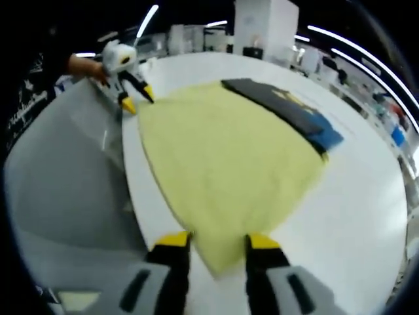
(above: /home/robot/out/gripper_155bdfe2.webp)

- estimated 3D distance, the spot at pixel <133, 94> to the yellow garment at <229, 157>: 41.1 centimetres
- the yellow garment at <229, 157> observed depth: 17.6 centimetres
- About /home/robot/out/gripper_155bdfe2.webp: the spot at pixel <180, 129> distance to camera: 21.1 centimetres
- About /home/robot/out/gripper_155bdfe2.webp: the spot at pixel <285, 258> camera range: 6.5 centimetres
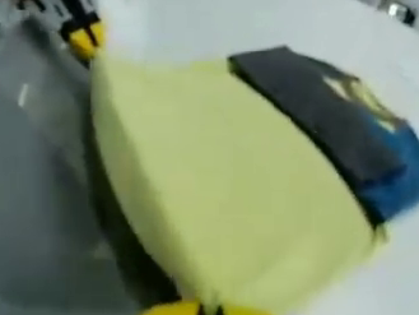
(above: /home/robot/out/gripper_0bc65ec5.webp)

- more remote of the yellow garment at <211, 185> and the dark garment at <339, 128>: the dark garment
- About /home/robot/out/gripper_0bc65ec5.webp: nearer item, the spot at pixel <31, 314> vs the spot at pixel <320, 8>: the spot at pixel <31, 314>
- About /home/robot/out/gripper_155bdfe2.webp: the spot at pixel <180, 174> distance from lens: 15.8 centimetres
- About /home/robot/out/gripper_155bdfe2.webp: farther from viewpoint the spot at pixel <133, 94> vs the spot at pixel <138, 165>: the spot at pixel <133, 94>
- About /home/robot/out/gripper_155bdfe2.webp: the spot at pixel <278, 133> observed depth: 21.3 centimetres
